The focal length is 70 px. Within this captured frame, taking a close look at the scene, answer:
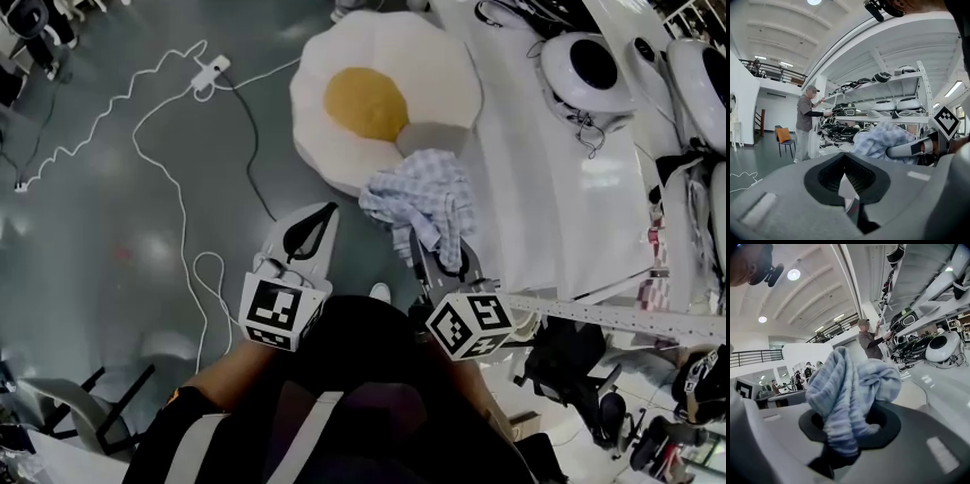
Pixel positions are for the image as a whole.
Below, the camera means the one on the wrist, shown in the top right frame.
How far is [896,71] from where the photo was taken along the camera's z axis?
0.546 metres

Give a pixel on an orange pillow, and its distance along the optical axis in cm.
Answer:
[784,136], 131.8 cm

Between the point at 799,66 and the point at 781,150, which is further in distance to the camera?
the point at 799,66

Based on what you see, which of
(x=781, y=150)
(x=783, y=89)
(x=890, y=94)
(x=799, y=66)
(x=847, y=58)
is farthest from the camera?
(x=799, y=66)

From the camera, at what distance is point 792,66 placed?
3853 mm

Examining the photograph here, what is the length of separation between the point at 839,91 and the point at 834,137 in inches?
29.20

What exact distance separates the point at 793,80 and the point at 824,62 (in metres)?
2.788

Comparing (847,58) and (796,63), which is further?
(796,63)

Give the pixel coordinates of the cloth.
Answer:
[880, 140]

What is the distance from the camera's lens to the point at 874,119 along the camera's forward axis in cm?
72.2

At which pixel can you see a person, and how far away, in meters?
(806, 122), 1.124 meters

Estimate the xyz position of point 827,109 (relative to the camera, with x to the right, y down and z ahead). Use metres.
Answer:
(-0.497, -0.223, 1.490)

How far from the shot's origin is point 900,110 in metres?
0.696

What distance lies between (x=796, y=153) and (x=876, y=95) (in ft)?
5.901

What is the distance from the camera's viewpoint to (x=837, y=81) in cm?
245.5

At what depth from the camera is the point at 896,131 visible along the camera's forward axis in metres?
0.151

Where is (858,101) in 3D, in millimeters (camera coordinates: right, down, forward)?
(191, -422, 1586)

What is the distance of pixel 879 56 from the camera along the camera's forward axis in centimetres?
118.2

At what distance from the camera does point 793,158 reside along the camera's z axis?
1346 millimetres

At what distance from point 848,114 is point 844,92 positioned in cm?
35.7
